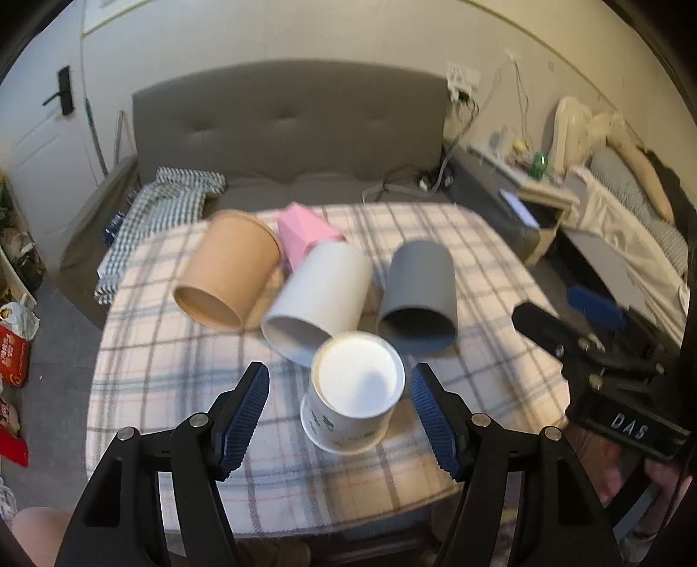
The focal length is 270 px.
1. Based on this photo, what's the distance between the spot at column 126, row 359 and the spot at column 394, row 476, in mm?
275 millimeters
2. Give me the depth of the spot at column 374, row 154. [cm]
84.6 centimeters
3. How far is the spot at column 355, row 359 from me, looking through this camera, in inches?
6.0 inches
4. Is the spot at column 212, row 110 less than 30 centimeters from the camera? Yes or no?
no
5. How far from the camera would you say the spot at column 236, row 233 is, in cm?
22.2 centimeters
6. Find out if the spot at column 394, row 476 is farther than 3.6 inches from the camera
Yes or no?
yes
